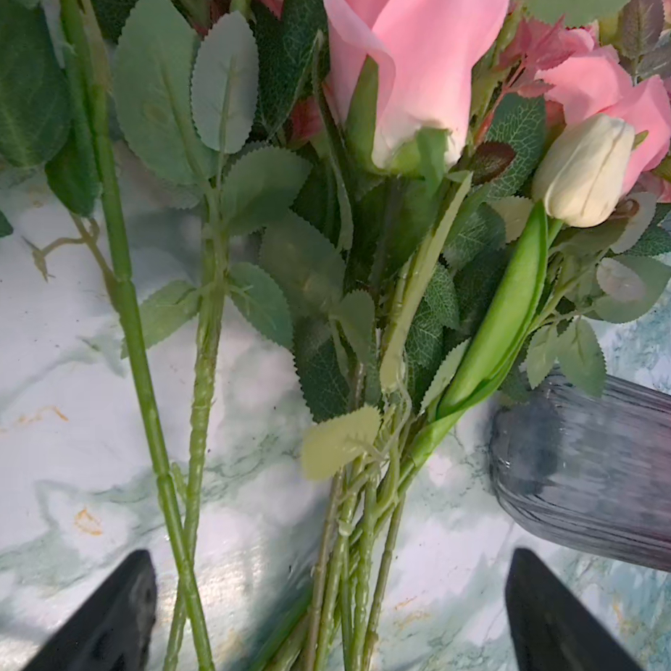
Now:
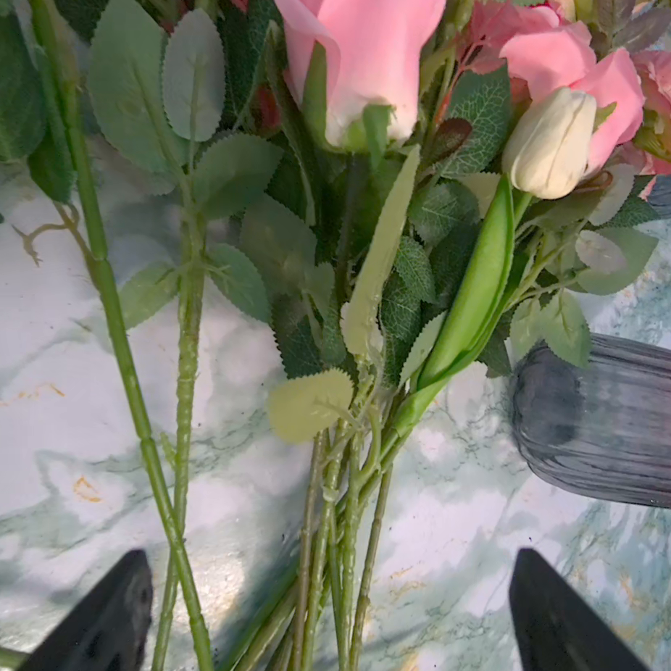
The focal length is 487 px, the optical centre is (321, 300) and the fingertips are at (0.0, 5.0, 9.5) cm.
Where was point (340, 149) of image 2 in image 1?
[385, 171]
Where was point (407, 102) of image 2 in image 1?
[459, 125]
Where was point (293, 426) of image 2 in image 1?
[321, 463]
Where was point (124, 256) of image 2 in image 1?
[139, 272]
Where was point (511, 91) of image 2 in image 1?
[547, 115]
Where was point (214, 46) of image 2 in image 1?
[249, 53]
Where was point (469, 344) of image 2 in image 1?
[491, 373]
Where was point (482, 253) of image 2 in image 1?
[513, 281]
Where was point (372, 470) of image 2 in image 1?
[389, 503]
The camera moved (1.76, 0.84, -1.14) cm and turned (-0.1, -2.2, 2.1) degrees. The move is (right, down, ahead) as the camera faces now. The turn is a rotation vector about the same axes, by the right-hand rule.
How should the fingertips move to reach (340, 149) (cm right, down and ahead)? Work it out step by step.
Same point in image 1: (385, 171)
Lens distortion: small
With the camera's turn undone = (385, 171) rotated by (0.1, 2.2, -2.1) degrees = (399, 167)
Parallax in x = 399 - 340 = 59 px
Pixels from centre = 399 - 321 = 78 px
Depth = (focal length · move right - pixels from centre · move ahead) / parallax = (487 · 1.76 - 78 · (-1.14)) / 59 = (857.12 - (-88.92)) / 59 = 946.04 / 59 = 16.0 cm
Right of the camera ≈ 0.6 cm
Down from the camera ≈ -4.6 cm
From the fingertips = (right, down, depth) - fingertips = (0.6, -4.6, 16.0) - (0.0, 5.0, 9.5) = (0.6, -9.6, 6.5) cm
If I closed now, would that point be between the fingertips? no
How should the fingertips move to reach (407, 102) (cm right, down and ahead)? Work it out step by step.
Same point in image 1: (459, 125)
Lens distortion: small
With the camera's turn undone = (459, 125) rotated by (0.1, 2.2, -2.1) degrees = (473, 117)
Parallax in x = 473 - 407 = 66 px
Pixels from centre = 473 - 321 = 152 px
Depth = (focal length · move right - pixels from centre · move ahead) / parallax = (487 · 1.76 - 152 · (-1.14)) / 66 = (857.12 - (-173.28)) / 66 = 1030.4 / 66 = 15.6 cm
Right of the camera ≈ 2.7 cm
Down from the camera ≈ -5.9 cm
From the fingertips = (right, down, depth) - fingertips = (2.7, -5.9, 15.6) - (0.0, 5.0, 9.5) = (2.7, -10.9, 6.1) cm
If I closed now, would that point be between the fingertips? no
